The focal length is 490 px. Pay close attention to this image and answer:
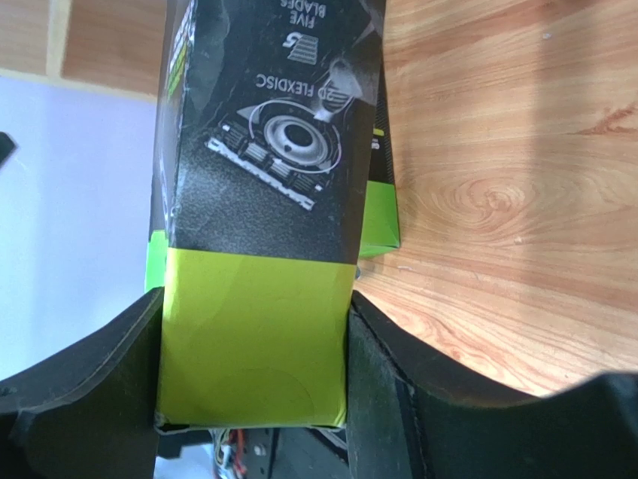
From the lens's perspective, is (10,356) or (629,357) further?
(10,356)

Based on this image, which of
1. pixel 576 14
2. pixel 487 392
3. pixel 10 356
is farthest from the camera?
pixel 10 356

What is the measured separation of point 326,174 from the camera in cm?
12.5

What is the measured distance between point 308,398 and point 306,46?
0.290ft

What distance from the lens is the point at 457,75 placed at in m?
0.310

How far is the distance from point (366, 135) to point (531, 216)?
16.6 cm

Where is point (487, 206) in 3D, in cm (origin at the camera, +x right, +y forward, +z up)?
(9.3, 28.7, 1.8)

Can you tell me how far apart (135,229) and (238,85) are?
0.687 metres

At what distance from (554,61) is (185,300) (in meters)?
0.232

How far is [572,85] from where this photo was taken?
0.252 m

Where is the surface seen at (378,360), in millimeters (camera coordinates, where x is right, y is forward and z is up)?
(11, 97, -24)

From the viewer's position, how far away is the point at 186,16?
12.1 centimetres

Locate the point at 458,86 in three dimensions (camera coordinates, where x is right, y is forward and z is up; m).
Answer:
(0.083, 0.309, 0.092)

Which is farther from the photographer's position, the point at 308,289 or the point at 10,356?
the point at 10,356

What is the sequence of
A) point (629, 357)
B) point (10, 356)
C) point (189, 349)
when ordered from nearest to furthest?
1. point (189, 349)
2. point (629, 357)
3. point (10, 356)

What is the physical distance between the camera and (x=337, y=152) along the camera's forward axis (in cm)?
12.6

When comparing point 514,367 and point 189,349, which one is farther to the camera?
point 514,367

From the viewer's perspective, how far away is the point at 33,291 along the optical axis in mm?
675

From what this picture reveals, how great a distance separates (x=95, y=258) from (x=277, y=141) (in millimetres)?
691

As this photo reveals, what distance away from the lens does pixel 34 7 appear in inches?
21.28

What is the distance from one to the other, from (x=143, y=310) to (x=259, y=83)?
2.53 inches

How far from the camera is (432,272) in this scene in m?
0.317

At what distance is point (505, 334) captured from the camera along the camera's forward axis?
273 mm
